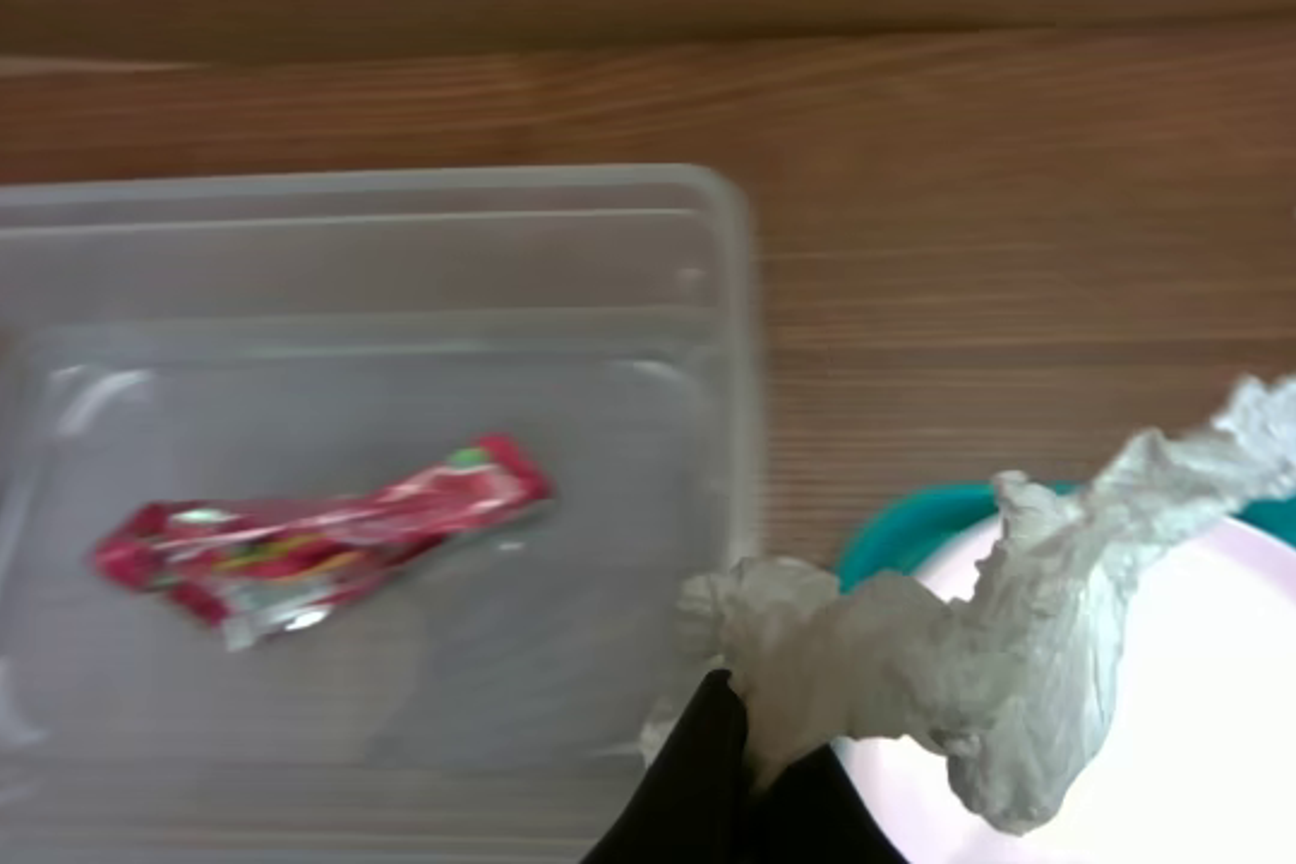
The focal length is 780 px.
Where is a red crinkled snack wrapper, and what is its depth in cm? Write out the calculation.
Pixel: (260, 565)
Edge pixels: (133, 588), (529, 510)
Size in pixels = sqrt((529 - 133)^2 + (588 - 510)^2) = 404 px
True size: about 13.8 cm
Depth = focal length * true size / size in pixels = 780 * 13.8 / 404 = 26.6 cm
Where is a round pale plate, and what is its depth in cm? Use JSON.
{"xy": [1285, 757], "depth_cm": 25.2}
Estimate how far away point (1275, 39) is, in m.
0.353
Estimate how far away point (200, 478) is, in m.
0.321
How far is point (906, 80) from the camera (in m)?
0.362
